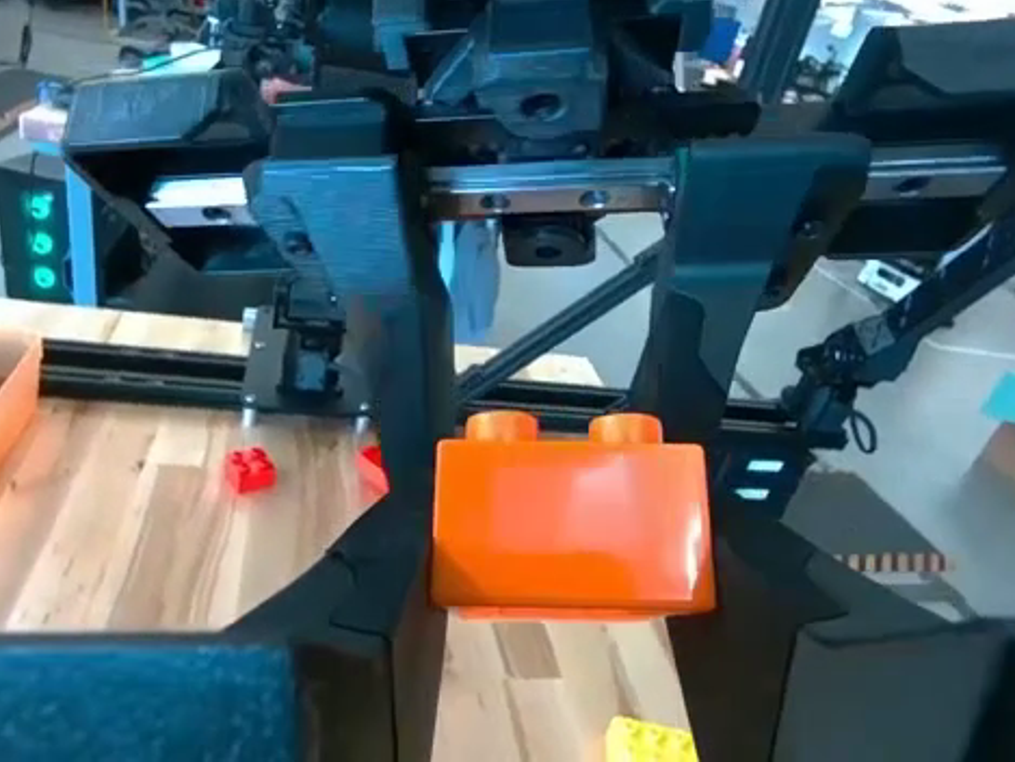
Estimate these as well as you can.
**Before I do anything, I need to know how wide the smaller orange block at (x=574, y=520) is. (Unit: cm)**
Around 2.1 cm across.

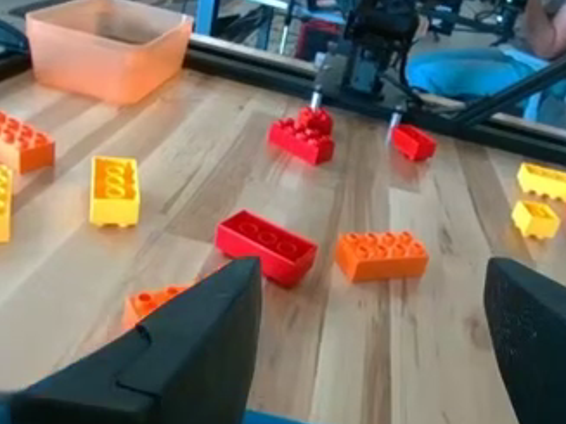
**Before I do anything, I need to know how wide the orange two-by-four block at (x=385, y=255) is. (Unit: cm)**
Around 3.5 cm across.

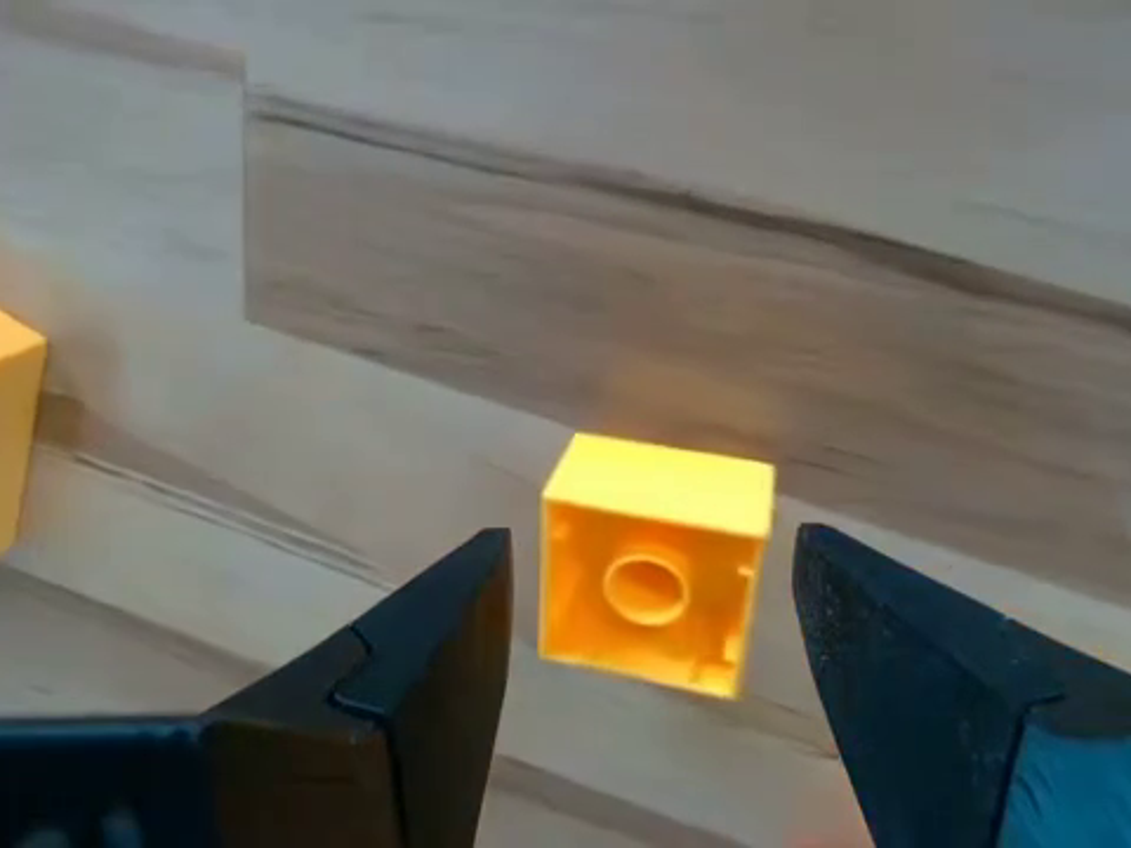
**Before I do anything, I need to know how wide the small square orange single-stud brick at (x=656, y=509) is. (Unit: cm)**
Around 3.1 cm across.

